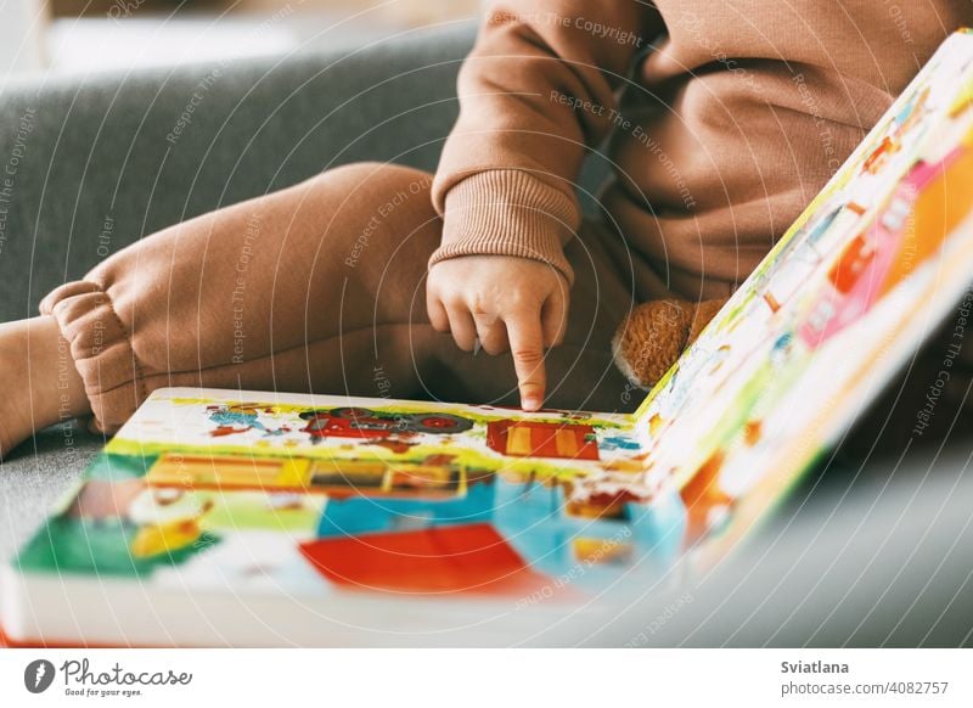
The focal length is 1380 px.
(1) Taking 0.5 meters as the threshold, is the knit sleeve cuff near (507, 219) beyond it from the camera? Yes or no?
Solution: Yes
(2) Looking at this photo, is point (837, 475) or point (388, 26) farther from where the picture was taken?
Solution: Point (388, 26)
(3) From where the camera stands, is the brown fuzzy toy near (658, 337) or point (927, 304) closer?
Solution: Point (927, 304)
